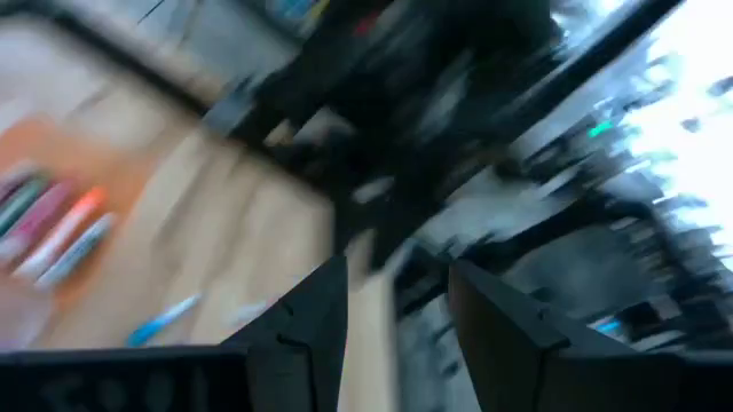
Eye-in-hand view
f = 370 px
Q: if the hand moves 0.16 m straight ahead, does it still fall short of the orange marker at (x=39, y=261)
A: yep
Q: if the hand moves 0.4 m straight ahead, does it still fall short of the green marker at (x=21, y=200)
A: nope
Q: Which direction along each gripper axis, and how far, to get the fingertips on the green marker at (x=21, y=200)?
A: The TCP reaches the green marker at (x=21, y=200) after a tool-frame translation of 14.4 in left, 2.5 in down and 10.1 in forward.
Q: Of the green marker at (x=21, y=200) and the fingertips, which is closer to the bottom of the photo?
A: The fingertips are nearer the bottom of the photo than the green marker at (x=21, y=200).
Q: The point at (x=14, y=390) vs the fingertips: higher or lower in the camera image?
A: The point at (x=14, y=390) is lower in the camera image.
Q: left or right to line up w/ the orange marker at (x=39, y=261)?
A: Going by the photo, left.
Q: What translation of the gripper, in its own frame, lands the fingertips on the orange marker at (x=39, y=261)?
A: Move 12.9 in left, 4.4 in down and 8.5 in forward.
